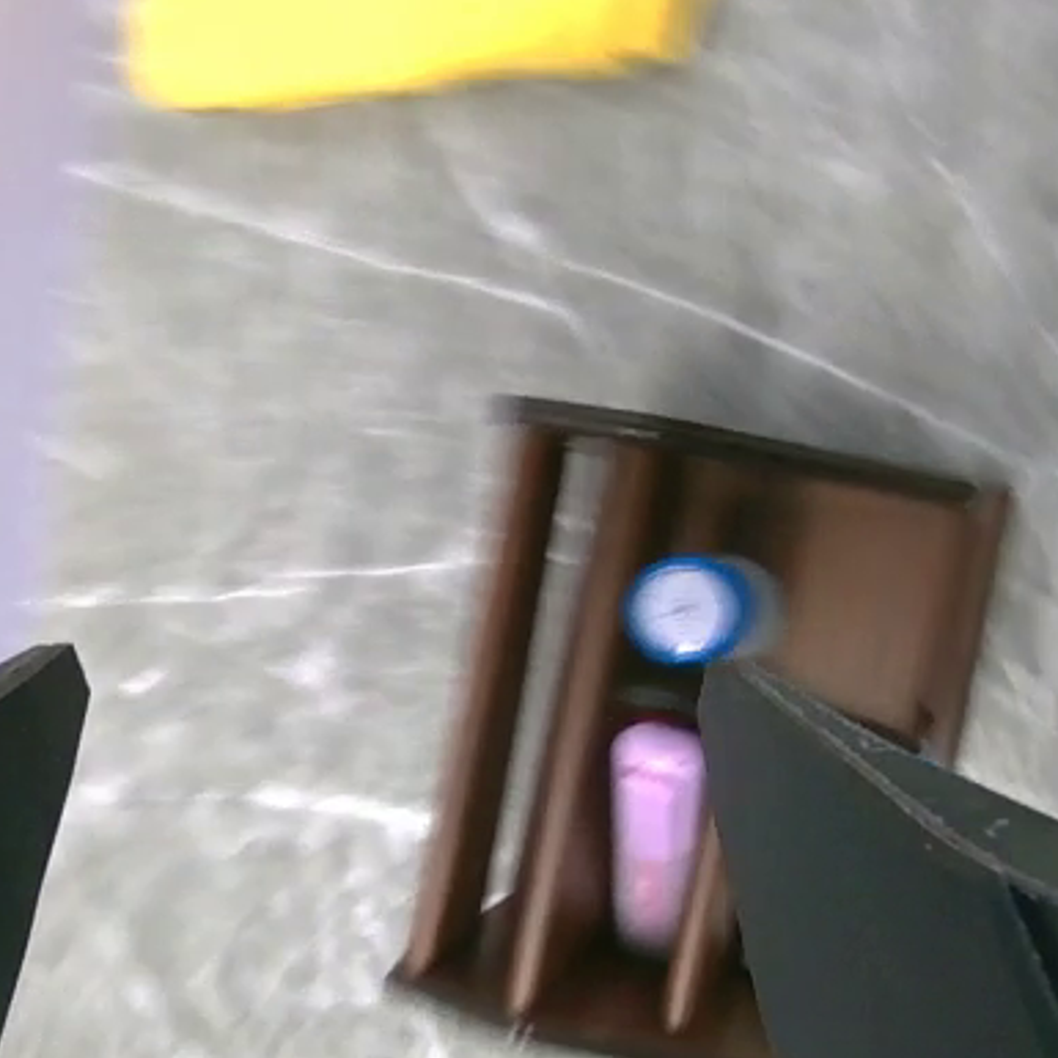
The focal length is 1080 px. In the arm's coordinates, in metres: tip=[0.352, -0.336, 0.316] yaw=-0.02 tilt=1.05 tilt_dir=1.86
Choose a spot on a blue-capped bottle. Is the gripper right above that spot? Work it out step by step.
Blue-capped bottle: at (696, 608)
Spot straight below the gripper: (685, 667)
Error right in the picture ~ 0.004 m
Error up in the picture ~ 0.015 m
Picture right, in the arm's axes = (cos(yaw), sin(yaw)) = (cos(-0.02), sin(-0.02)) = (1.000, -0.020)
Picture up, in the arm's axes = (-sin(yaw), cos(yaw)) = (0.020, 1.000)
Move = error right * picture right + error up * picture up = 0.004 * (1.000, -0.020) + 0.015 * (0.020, 1.000) = (0.004, 0.015) m
New position = tip + move = (0.352, -0.336) + (0.004, 0.015) = (0.356, -0.321) m
Distance to move = sqrt(0.004**2 + 0.015**2) = 0.016 m
Lined up (within 0.02 m)? 0.016 < 0.02, so yes
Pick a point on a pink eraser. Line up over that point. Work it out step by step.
Pink eraser: at (655, 831)
Spot straight below the gripper: (685, 667)
Error right in the picture ~ -0.017 m
Error up in the picture ~ -0.047 m
Picture right, in the arm's axes = (cos(yaw), sin(yaw)) = (cos(-0.02), sin(-0.02)) = (1.000, -0.020)
Picture up, in the arm's axes = (-sin(yaw), cos(yaw)) = (0.020, 1.000)
Move = error right * picture right + error up * picture up = -0.017 * (1.000, -0.020) + (-0.047) * (0.020, 1.000) = (-0.018, -0.047) m
New position = tip + move = (0.352, -0.336) + (-0.018, -0.047) = (0.334, -0.383) m
Distance to move = sqrt((-0.018)**2 + (-0.047)**2) = 0.050 m
Lined up before moving (within 0.02 m)? 0.050 >= 0.02, so no
